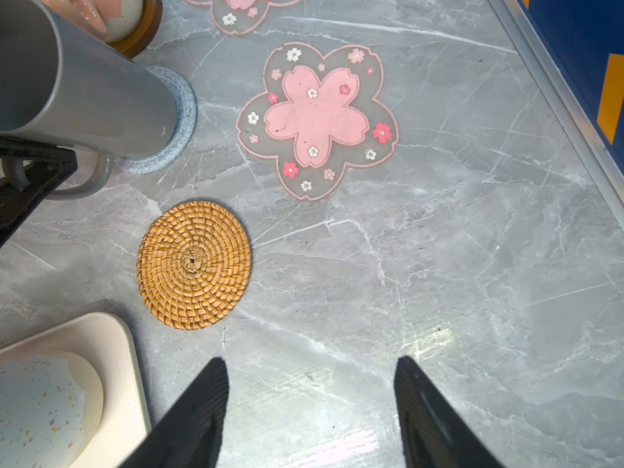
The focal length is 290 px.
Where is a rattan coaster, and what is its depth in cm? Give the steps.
Position in the image: (196, 251)
Edge pixels: (137, 265), (251, 265)
Size in the image = 251 − 137 = 114 px
Real size ≈ 10.6 cm
Distance from the camera = focal length × real size ÷ size in the image = 290 × 10.6 ÷ 114 = 27.0 cm
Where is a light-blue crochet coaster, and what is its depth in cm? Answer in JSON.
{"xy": [135, 165], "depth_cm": 28.8}
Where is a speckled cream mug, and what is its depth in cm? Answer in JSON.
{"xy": [9, 416], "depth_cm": 17.8}
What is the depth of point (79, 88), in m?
0.184
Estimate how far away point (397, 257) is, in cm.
25.0
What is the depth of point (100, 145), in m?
0.227
